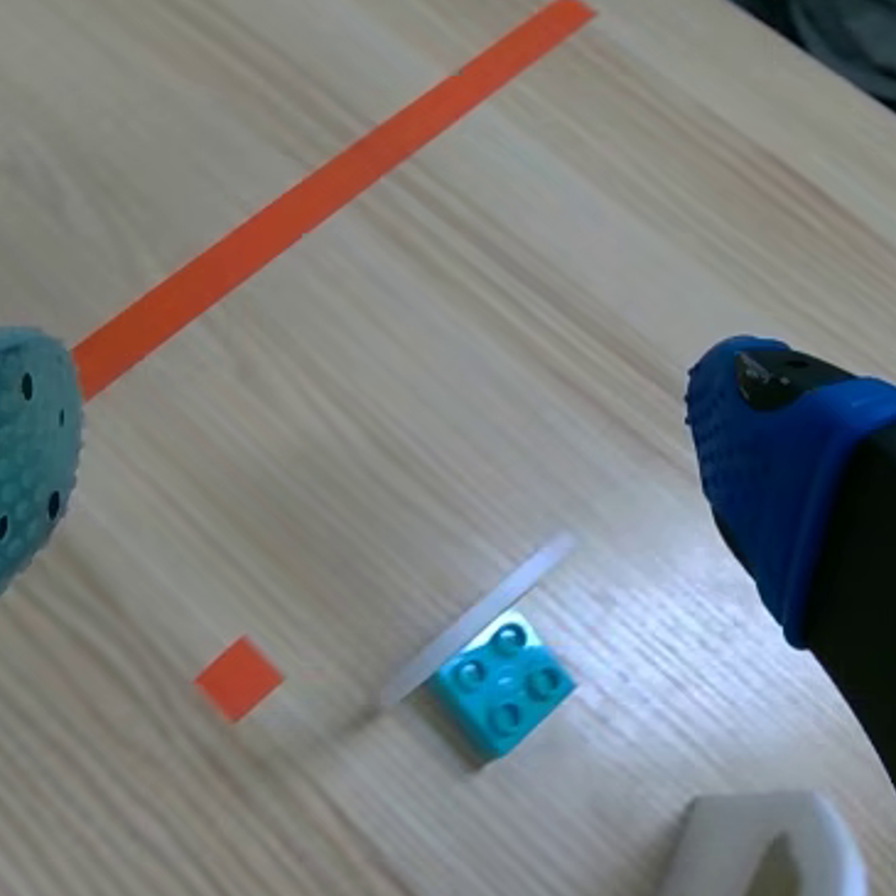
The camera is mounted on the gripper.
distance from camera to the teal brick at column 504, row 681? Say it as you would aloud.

eleven inches

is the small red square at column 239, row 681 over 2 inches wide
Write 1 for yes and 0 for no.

0

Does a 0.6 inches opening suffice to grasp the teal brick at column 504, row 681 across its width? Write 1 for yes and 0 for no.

0

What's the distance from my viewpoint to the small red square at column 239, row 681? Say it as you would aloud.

twelve inches

